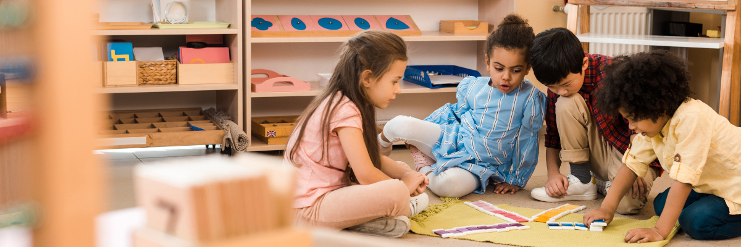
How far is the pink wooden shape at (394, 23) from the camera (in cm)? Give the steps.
Edge pixels: (375, 15), (414, 30)
True span ≈ 17.7 cm
Span in pixels = √((414 − 375)² + (30 − 15)²) = 42 px
Focal length ≈ 580 px
Distance = focal length × true span ÷ span in pixels = 580 × 17.7 ÷ 42 = 244.4 cm
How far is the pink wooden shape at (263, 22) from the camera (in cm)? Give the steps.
Edge pixels: (250, 22), (278, 22)
True span ≈ 11.0 cm
Span in pixels = 278 − 250 = 28 px
Distance = focal length × true span ÷ span in pixels = 580 × 11.0 ÷ 28 = 227.9 cm
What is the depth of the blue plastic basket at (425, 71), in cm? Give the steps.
Edge pixels: (404, 75), (481, 75)
True span ≈ 34.0 cm
Span in pixels = 481 − 404 = 77 px
Distance = focal length × true span ÷ span in pixels = 580 × 34.0 ÷ 77 = 256.1 cm
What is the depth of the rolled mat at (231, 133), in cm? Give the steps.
Edge pixels: (216, 108), (237, 151)
True span ≈ 17.1 cm
Span in pixels = √((237 − 216)² + (151 − 108)²) = 48 px
Distance = focal length × true span ÷ span in pixels = 580 × 17.1 ÷ 48 = 206.6 cm
